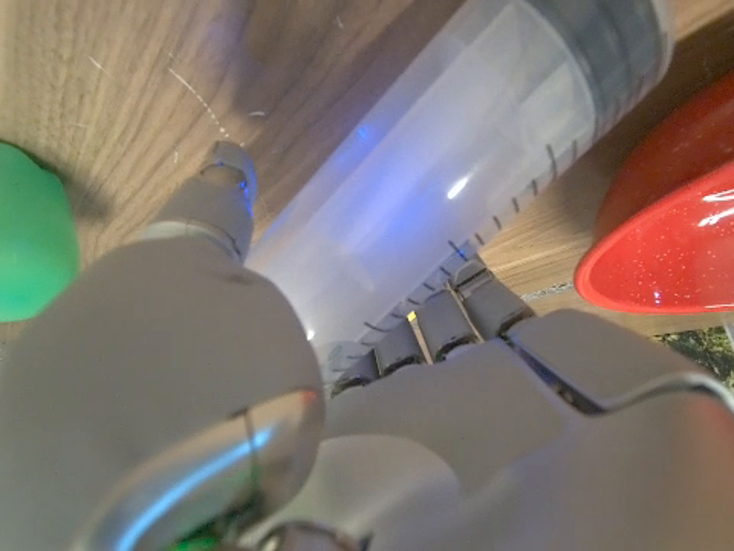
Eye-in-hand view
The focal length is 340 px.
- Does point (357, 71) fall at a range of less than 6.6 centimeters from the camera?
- no
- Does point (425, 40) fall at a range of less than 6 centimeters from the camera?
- no
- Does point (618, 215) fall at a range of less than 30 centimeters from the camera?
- yes
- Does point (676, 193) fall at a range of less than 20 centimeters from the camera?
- yes
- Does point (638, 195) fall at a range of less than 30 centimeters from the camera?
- yes
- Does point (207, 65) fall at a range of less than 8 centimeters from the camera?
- no
